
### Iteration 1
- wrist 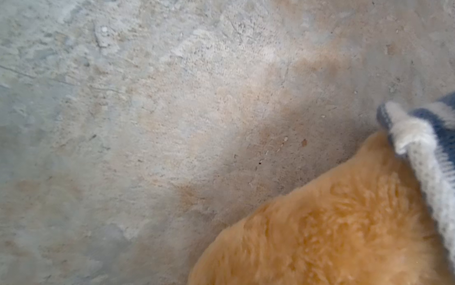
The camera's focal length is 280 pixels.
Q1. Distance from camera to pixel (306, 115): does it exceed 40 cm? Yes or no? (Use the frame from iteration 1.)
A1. no

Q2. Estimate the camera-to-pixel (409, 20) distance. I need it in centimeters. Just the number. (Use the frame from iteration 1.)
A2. 18.3


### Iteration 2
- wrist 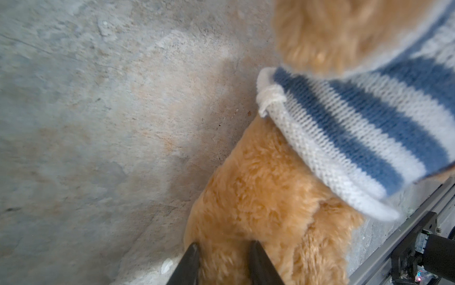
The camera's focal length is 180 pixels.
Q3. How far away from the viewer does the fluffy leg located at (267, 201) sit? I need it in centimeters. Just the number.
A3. 8.1

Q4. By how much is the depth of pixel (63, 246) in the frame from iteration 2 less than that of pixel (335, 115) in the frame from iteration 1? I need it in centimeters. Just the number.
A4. 7.0

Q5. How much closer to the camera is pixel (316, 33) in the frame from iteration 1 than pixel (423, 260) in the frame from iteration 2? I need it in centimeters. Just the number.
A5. 16.5

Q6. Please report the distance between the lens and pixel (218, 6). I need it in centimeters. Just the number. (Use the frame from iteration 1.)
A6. 12.9

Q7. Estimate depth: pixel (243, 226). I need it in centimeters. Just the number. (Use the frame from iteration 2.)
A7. 7.9

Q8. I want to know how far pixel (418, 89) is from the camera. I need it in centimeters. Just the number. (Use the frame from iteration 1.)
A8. 18.7

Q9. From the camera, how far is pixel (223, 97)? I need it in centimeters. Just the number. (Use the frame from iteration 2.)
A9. 13.0

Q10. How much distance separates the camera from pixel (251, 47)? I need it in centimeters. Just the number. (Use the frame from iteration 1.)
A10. 13.5

